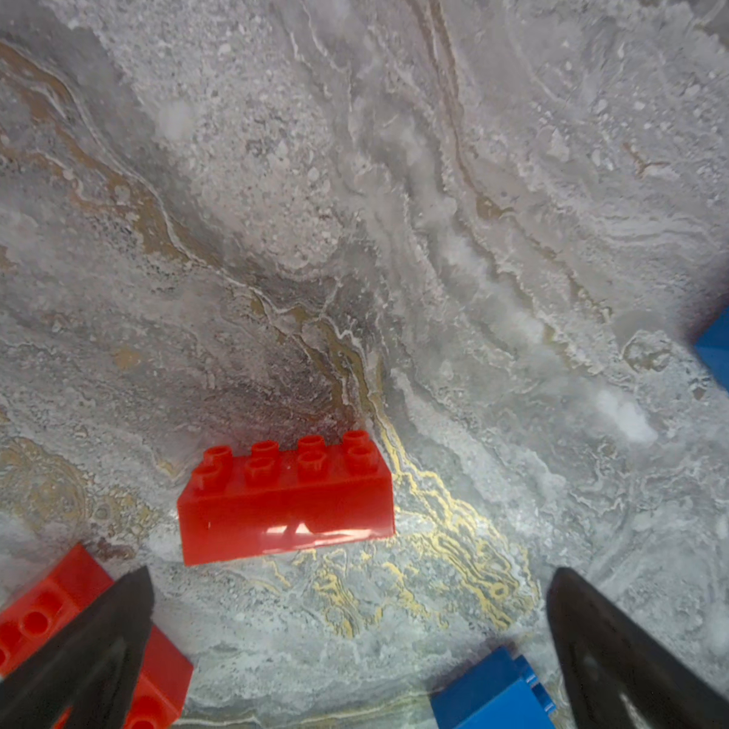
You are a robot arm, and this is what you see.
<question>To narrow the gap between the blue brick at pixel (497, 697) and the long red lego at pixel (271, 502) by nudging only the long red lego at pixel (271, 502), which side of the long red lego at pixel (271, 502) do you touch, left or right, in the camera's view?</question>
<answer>left</answer>
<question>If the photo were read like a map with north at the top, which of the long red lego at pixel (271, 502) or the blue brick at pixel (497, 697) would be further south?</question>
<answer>the blue brick</answer>
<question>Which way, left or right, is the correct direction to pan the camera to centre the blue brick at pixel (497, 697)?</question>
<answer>right</answer>
